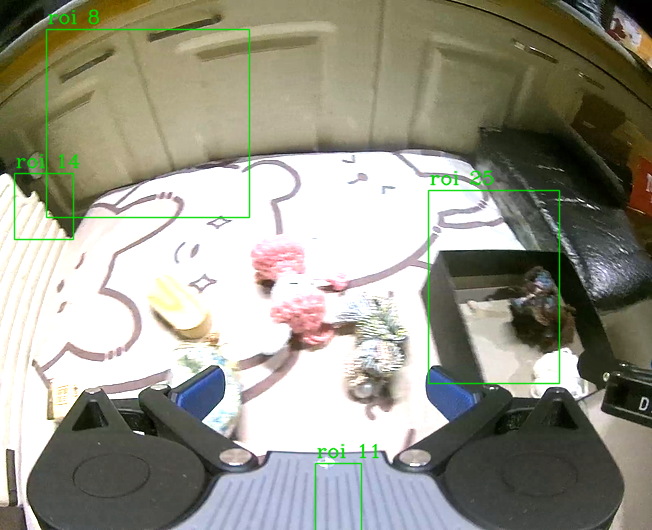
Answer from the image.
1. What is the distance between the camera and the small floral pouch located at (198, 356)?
0.251 meters.
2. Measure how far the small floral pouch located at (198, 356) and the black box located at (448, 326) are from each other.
0.228 meters.
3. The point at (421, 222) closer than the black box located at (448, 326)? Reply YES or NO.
NO.
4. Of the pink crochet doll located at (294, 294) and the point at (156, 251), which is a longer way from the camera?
The point at (156, 251).
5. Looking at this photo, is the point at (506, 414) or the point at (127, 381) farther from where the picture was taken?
The point at (127, 381).
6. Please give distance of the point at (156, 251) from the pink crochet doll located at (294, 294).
0.230 meters.
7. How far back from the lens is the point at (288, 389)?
0.273 meters.
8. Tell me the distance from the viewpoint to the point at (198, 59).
0.298 meters.
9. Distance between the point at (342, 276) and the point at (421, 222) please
0.154 meters.
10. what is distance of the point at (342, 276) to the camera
0.325 meters.
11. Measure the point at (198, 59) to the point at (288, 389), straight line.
0.442 meters.
